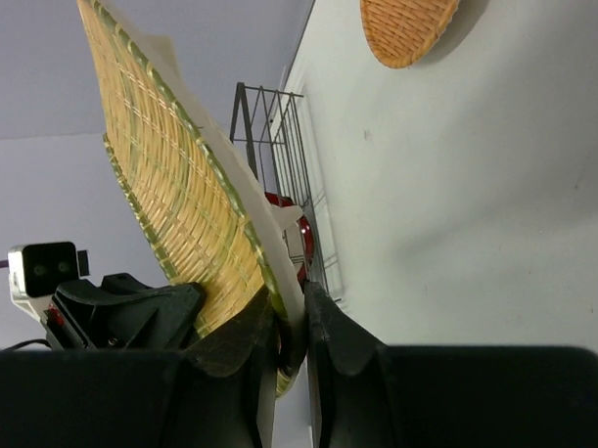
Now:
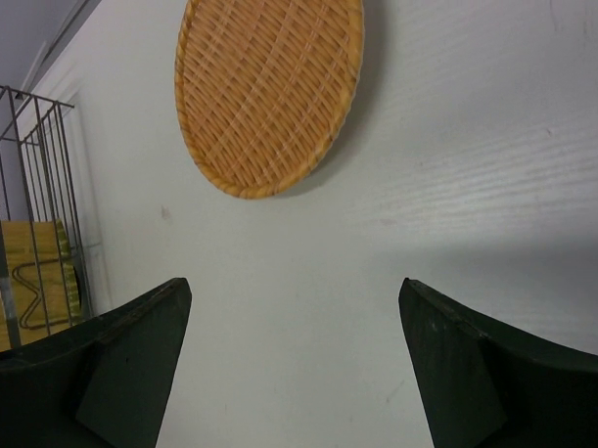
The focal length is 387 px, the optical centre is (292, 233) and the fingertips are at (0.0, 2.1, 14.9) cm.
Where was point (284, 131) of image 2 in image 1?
out of view
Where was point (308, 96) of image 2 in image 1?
out of view
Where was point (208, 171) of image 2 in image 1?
[389, 60]
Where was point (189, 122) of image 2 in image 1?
[373, 34]
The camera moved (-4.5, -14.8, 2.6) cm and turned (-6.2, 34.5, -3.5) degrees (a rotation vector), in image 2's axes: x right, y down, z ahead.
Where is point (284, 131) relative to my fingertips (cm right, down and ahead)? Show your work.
Same point in image 1: out of view, so can't triangulate
Depth by eye ≈ 25.2 cm
Right of the camera = (x - centre x) · depth / focal length = (284 - 292) · 25.2 / 387 = -0.5 cm
Down from the camera = (y - centre y) · depth / focal length = (131 - 233) · 25.2 / 387 = -6.6 cm
From the fingertips = (right, down, depth) - fingertips = (-0.5, -6.6, 25.2) - (0.0, 2.1, 14.9) = (-0.5, -8.7, 10.3) cm
Between the fingers? no
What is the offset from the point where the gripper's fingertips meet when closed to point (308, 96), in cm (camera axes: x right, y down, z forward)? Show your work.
Same point in image 1: out of view, so can't triangulate
Depth by eye ≈ 23.5 cm
Right of the camera = (x - centre x) · depth / focal length = (308 - 292) · 23.5 / 387 = 1.0 cm
Down from the camera = (y - centre y) · depth / focal length = (96 - 233) · 23.5 / 387 = -8.3 cm
From the fingertips = (right, down, depth) - fingertips = (1.0, -8.3, 23.5) - (0.0, 2.1, 14.9) = (1.0, -10.4, 8.6) cm
Between the fingers? no
